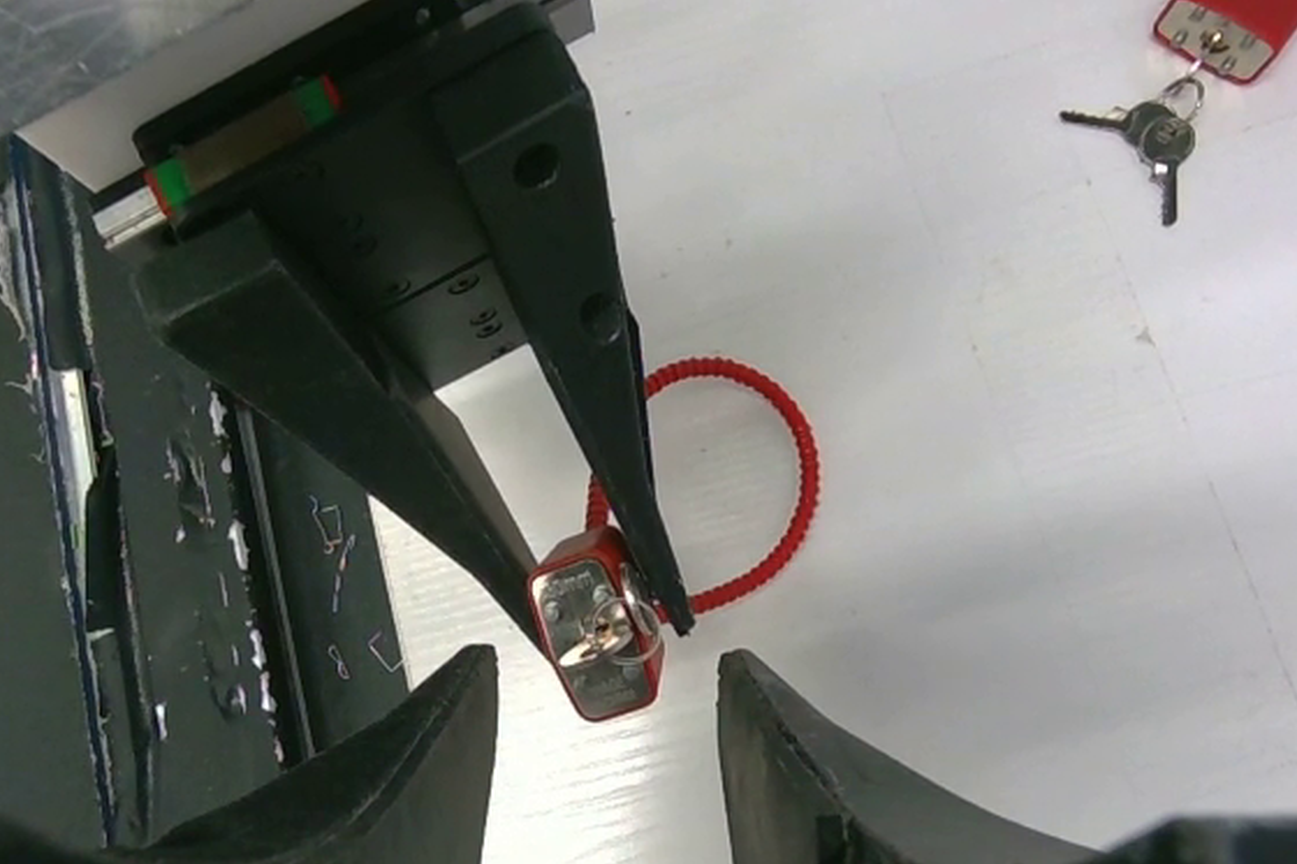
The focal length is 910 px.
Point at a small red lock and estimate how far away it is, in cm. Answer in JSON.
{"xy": [594, 612], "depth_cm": 17.2}
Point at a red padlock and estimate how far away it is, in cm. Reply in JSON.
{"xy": [1233, 33], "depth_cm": 25.5}
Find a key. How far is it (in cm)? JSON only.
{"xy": [1170, 142], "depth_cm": 26.4}
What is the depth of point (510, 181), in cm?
12.8
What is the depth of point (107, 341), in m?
0.312
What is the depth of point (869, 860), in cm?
6.6
